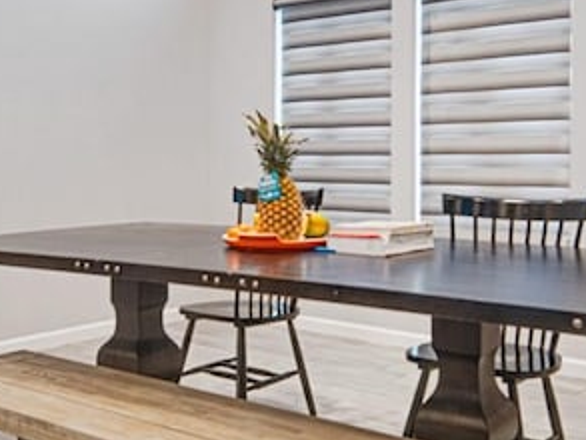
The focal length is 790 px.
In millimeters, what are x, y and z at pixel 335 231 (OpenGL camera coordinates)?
(135, -33, -2509)

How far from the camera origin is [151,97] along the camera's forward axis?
4.85 meters

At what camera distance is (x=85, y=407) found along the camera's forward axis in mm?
2020

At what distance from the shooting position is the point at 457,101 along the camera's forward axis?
415 centimetres

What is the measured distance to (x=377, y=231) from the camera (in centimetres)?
230

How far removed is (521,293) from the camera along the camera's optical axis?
1.66 meters

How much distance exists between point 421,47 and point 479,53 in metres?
0.35

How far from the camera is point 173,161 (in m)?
5.01

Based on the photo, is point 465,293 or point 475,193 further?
point 475,193

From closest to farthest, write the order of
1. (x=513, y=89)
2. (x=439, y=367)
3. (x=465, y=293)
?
(x=465, y=293)
(x=439, y=367)
(x=513, y=89)

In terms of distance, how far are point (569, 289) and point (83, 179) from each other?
3368 mm

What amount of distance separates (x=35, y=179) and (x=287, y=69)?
165 cm

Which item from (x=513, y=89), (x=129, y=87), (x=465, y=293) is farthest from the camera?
(x=129, y=87)

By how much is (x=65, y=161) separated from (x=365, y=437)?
3136mm

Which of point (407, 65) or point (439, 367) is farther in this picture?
point (407, 65)

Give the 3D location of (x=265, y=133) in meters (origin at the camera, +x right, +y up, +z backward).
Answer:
(-0.09, 0.27, -2.44)

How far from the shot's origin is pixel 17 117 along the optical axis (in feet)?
13.8

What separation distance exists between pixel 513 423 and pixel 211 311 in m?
1.49

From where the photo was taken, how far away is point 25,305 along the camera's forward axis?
4343 mm

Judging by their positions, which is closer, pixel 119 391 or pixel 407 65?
pixel 119 391

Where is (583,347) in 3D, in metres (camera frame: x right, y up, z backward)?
(1.40, -0.61, -3.79)

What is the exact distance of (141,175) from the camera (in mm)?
4831

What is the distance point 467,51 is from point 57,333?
8.95 ft
